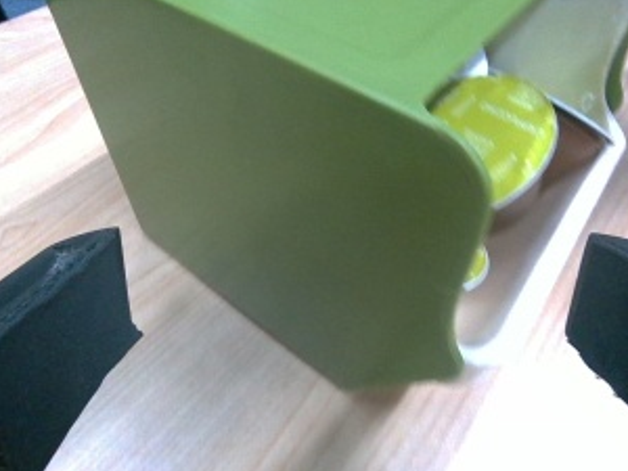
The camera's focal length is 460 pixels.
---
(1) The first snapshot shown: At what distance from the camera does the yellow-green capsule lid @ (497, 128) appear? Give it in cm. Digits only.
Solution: 12.6
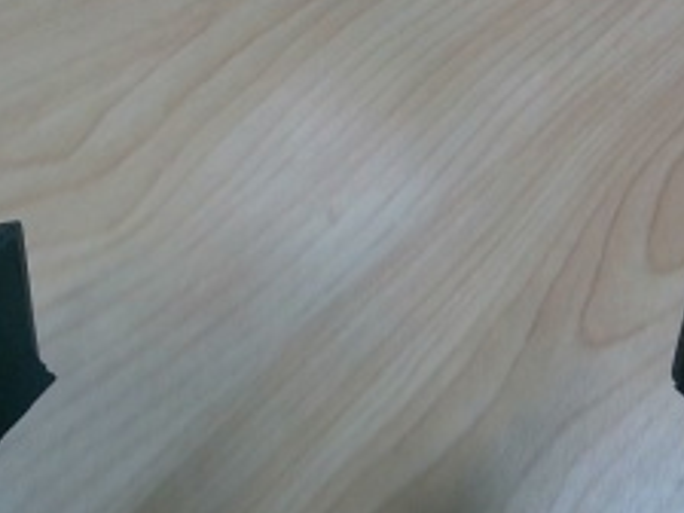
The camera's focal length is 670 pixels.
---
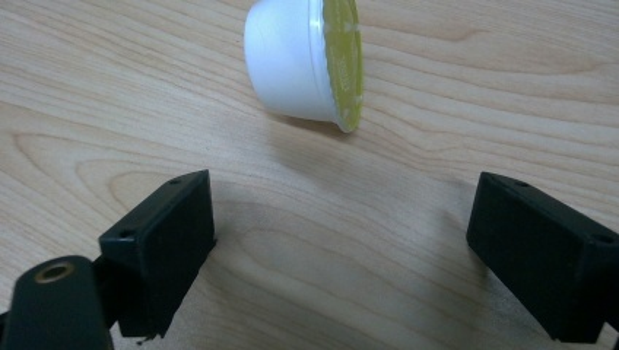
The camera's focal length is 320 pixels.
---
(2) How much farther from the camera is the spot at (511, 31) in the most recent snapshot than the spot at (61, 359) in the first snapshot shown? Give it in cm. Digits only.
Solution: 7.9
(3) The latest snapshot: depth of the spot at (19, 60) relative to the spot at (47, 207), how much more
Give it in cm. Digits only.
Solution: 3.3
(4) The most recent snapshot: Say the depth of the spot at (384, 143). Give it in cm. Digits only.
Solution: 11.8
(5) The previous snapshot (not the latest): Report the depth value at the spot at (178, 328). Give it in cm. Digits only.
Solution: 13.9
